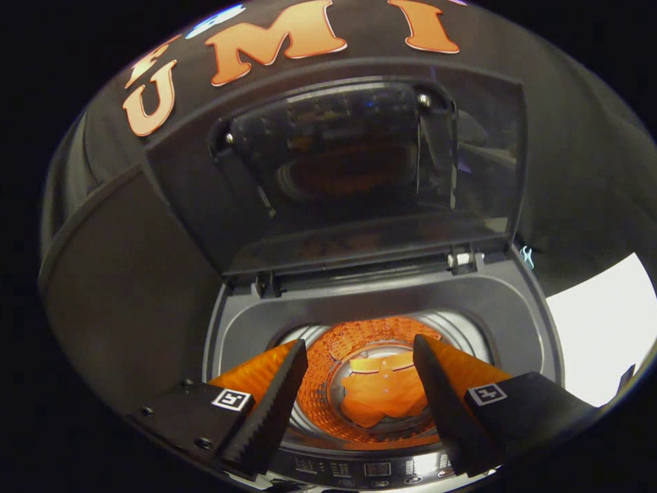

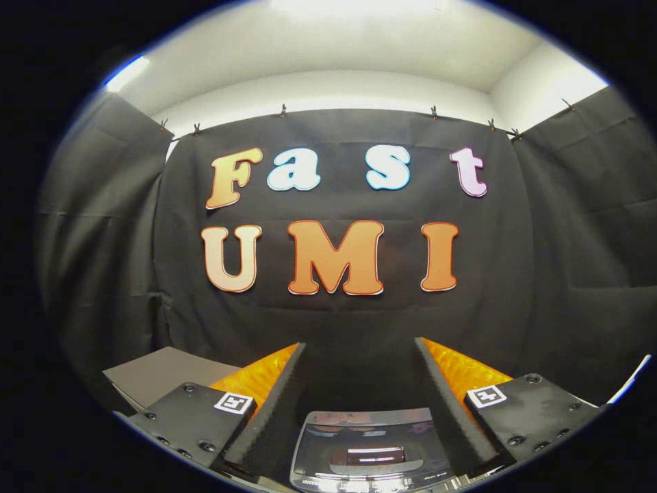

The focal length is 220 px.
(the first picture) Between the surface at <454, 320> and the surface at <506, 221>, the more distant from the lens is the surface at <454, 320>.
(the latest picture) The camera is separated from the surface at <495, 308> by 29.9 in.
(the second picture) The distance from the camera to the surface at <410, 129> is 35.5 in.
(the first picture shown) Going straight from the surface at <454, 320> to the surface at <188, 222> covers 15.5 in.
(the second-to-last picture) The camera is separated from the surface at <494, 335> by 7.5 in.
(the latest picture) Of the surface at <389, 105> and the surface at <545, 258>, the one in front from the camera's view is the surface at <545, 258>.
